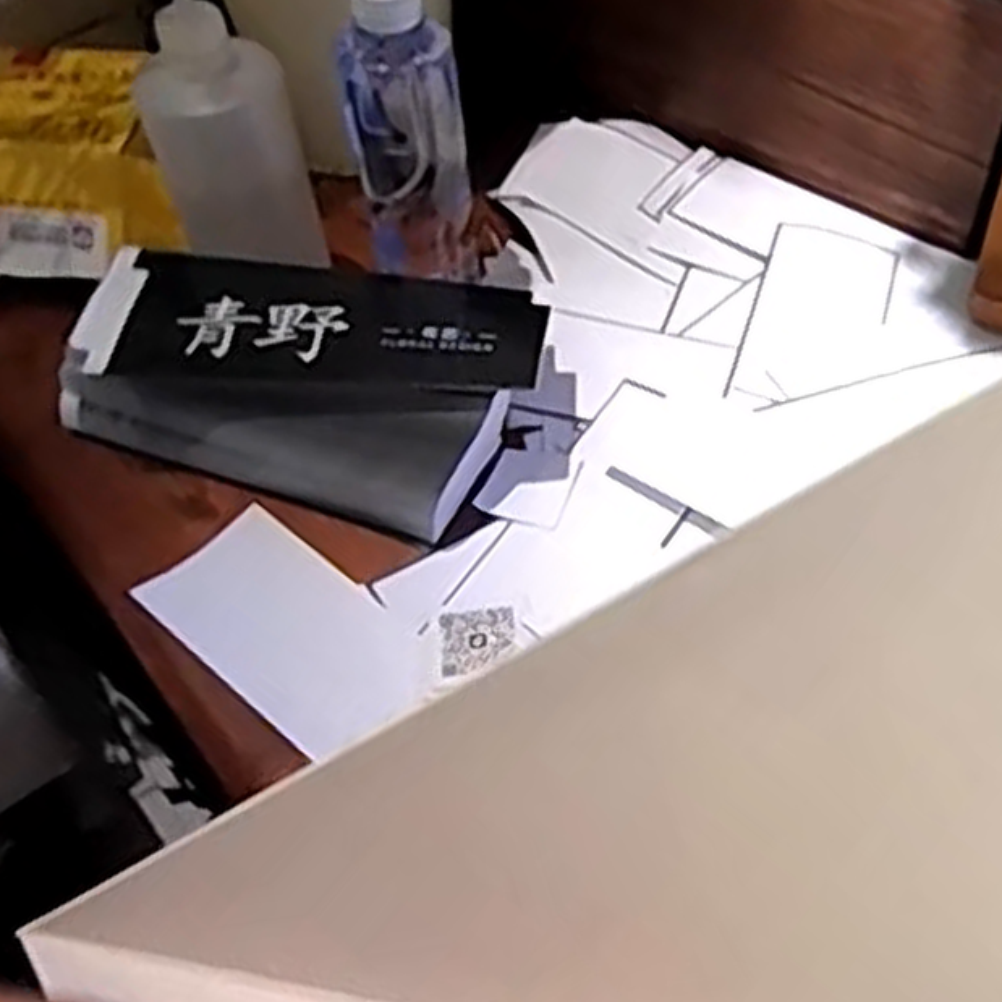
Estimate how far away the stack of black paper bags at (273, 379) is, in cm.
59.3
